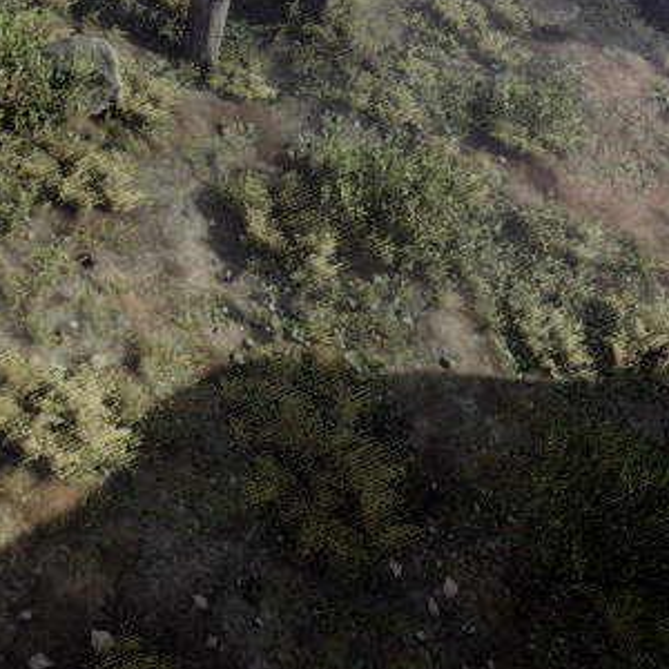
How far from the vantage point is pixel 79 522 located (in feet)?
13.5

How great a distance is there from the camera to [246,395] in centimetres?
527

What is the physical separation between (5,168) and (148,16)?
3460mm

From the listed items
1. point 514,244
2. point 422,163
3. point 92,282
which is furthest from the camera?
point 514,244

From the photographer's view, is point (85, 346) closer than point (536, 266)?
Yes

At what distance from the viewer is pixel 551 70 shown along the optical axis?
10282 millimetres

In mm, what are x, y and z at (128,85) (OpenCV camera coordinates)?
(-2054, -2468, 6639)

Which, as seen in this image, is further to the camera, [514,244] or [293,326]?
[514,244]

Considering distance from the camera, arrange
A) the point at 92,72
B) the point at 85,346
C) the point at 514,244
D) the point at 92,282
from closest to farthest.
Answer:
the point at 85,346
the point at 92,282
the point at 92,72
the point at 514,244

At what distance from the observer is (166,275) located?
5.62 meters

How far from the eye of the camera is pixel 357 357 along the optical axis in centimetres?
612

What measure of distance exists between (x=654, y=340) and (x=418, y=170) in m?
2.78

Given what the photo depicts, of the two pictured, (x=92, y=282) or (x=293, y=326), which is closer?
(x=92, y=282)

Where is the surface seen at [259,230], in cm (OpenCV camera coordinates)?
(-66, -93, 614)

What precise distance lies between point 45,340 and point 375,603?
2.69 metres

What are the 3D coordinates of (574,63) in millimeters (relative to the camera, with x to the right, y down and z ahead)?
(3724, -4248, 10845)

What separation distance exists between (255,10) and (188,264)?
5.16 meters

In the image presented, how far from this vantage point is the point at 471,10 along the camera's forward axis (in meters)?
10.9

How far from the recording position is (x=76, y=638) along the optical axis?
3.78 metres

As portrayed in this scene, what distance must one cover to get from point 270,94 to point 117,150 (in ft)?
8.07

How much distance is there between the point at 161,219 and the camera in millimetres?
6023

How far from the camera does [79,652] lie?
3764 millimetres

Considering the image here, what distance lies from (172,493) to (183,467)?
250mm
